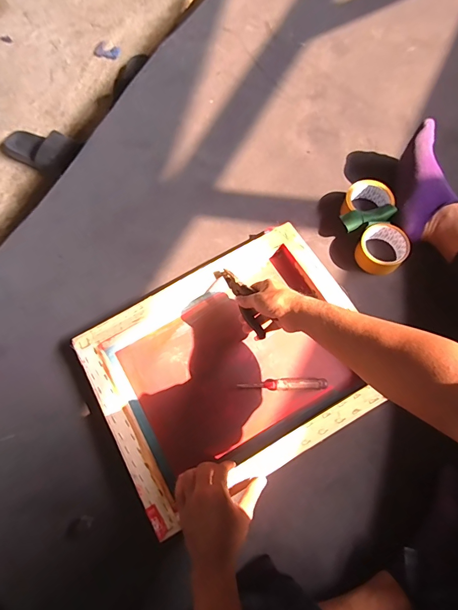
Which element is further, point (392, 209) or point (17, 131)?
point (17, 131)

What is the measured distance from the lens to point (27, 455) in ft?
2.05

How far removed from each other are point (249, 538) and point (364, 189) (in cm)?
66.0

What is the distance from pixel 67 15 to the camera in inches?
47.56

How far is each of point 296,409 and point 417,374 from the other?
26.6 cm

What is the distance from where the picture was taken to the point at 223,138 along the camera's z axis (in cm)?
83.4

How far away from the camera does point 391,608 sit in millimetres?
487

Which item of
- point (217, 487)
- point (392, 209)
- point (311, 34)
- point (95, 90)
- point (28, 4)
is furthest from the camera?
point (28, 4)

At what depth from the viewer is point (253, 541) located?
55.7 centimetres

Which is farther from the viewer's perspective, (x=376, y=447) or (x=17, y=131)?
(x=17, y=131)

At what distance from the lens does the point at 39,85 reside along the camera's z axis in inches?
44.04

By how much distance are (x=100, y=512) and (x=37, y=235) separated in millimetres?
537

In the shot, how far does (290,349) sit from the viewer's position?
65.9cm

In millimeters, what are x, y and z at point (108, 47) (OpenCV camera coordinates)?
(-374, -802, 1137)

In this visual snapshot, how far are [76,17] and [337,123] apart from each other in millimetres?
999

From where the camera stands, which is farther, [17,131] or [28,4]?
[28,4]

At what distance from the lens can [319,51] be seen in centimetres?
91.7

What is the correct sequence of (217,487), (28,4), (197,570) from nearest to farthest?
(197,570) < (217,487) < (28,4)

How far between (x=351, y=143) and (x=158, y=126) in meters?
0.43

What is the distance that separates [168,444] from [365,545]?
0.34 m

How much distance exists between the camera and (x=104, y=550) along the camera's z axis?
55.2 cm

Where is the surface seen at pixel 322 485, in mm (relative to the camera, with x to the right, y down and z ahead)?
(154, 298, 600)

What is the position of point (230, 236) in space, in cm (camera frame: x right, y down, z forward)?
(0.4, -14.2, 75.3)
